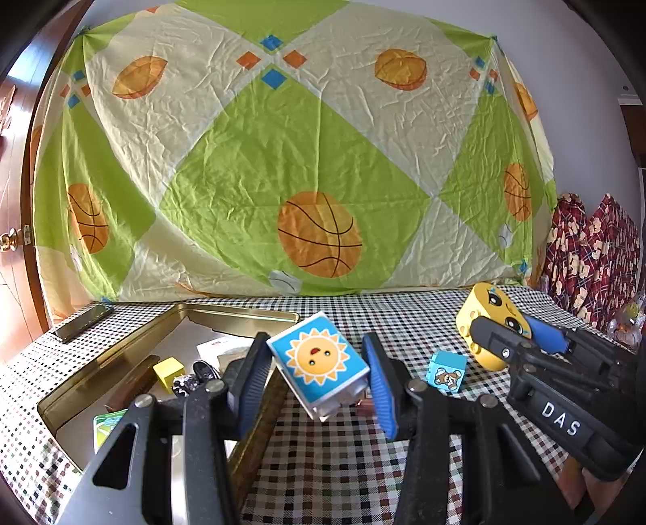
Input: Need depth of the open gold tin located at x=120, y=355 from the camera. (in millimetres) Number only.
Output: 214
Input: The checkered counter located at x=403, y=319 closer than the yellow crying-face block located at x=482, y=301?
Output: no
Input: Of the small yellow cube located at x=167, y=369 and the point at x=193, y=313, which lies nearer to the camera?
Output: small yellow cube located at x=167, y=369
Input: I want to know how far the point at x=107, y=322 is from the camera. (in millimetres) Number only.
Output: 350
